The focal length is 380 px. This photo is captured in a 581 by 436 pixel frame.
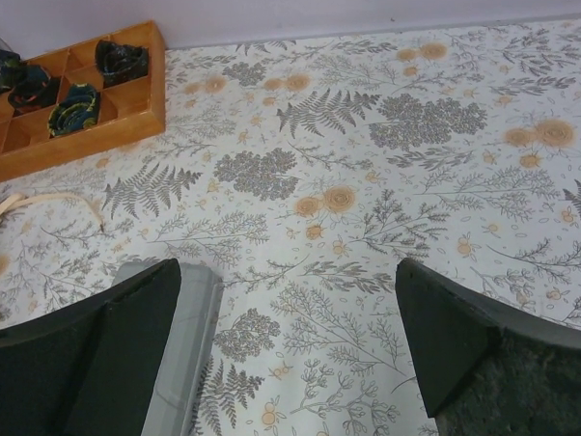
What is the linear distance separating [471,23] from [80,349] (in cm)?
71.1

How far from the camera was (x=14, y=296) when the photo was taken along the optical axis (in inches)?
19.71

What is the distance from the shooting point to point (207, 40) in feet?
2.35

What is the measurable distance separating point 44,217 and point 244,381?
40.7cm

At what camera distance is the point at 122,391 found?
0.10m

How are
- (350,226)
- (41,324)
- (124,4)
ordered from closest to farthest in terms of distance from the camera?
1. (41,324)
2. (350,226)
3. (124,4)

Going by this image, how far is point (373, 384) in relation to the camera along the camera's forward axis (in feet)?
1.20

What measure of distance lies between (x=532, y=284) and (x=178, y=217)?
0.43 metres

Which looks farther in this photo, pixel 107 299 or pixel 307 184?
pixel 307 184

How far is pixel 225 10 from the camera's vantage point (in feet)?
2.19

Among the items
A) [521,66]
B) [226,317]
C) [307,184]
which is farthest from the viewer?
[521,66]

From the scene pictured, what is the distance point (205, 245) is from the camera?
1.587 feet

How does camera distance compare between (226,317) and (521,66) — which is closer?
(226,317)

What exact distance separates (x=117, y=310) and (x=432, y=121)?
0.51 metres

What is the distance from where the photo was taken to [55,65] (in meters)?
0.72

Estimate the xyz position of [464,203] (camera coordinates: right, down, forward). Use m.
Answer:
(0.205, -0.018, 0.444)

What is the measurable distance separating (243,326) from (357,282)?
136 millimetres

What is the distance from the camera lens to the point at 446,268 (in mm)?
409

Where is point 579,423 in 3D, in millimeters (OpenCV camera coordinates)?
(46, 33, 59)

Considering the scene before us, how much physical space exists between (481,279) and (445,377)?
334 millimetres

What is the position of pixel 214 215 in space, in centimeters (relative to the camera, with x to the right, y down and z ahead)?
(-10.1, -0.3, 50.5)

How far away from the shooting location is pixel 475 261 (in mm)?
406
